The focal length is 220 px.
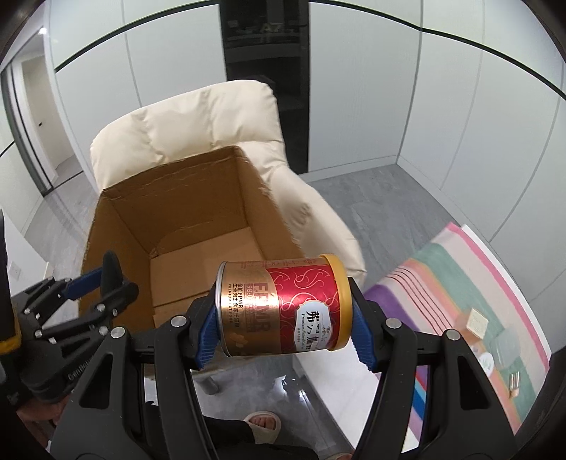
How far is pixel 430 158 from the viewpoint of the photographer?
3.690 feet

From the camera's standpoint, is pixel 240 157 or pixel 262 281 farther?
pixel 240 157

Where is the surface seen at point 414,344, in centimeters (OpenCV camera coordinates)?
(4.7, 4.3, 5.8)

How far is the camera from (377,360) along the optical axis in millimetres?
59

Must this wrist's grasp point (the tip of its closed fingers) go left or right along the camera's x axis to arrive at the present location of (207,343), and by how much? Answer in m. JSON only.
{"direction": "left", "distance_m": 0.031}

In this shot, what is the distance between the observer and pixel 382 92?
99.2 cm

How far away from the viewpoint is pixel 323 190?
125.6cm

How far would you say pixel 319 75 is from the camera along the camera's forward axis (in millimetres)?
842

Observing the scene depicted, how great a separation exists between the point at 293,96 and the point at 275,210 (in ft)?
2.808

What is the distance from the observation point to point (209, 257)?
46.0cm

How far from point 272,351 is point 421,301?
363 millimetres

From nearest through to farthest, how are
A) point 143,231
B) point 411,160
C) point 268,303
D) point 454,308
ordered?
point 268,303
point 454,308
point 143,231
point 411,160

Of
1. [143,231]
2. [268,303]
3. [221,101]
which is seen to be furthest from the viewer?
[221,101]

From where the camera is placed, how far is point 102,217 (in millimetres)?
275

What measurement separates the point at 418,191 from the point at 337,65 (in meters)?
0.933

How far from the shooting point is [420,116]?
1.069 metres

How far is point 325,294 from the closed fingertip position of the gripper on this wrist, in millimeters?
41

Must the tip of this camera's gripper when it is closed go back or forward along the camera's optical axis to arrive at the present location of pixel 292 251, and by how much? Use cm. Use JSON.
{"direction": "forward", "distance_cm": 11.0}

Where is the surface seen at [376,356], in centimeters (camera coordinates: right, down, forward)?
(3.3, 4.7, 6.1)

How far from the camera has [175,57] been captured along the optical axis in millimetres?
582

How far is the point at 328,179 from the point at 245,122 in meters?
0.919

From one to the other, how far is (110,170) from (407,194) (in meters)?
1.465

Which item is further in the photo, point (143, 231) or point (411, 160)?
point (411, 160)

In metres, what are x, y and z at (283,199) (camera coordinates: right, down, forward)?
(0.000, -0.051, 0.469)

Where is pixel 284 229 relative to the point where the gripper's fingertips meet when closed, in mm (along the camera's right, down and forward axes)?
(0, -29, 116)

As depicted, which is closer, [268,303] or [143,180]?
[268,303]

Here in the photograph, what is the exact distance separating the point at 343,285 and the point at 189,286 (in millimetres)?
399
